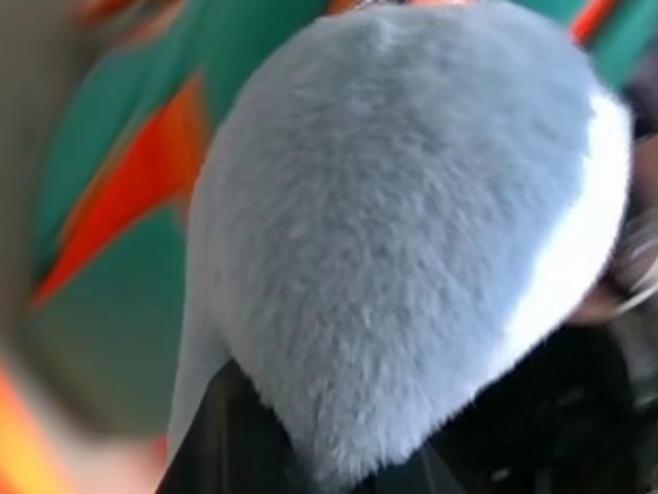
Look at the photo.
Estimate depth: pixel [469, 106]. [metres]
0.11
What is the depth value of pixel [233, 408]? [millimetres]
103
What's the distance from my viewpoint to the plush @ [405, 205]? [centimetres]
11
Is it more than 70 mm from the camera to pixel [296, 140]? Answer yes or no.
yes
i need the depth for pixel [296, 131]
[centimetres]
11
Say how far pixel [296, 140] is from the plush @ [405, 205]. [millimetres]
17
